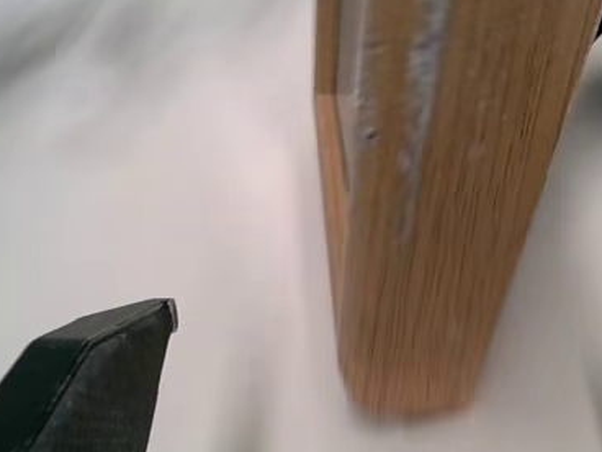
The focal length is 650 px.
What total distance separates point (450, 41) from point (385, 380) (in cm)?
6.7

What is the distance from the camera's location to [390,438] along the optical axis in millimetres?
139

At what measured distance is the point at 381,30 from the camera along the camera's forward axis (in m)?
0.087

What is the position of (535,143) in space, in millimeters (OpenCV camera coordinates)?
(35, -13, 95)

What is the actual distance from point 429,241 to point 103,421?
5.6 centimetres

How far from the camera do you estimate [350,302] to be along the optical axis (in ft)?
0.395

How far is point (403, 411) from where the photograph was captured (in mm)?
142

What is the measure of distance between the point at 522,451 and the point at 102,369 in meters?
0.089

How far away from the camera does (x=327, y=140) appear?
0.619 ft

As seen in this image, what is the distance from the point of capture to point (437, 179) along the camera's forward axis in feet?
0.320

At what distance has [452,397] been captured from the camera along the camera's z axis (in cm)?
13.0

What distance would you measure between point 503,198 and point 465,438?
59 millimetres

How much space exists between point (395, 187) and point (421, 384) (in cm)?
4.7

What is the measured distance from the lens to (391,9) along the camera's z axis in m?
0.083

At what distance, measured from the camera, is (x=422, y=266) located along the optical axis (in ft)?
0.353

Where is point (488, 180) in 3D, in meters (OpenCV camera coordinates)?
(0.029, -0.007, 0.098)

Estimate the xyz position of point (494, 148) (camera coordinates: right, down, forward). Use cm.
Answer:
(2.9, -1.2, 9.5)

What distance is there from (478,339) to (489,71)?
0.053m
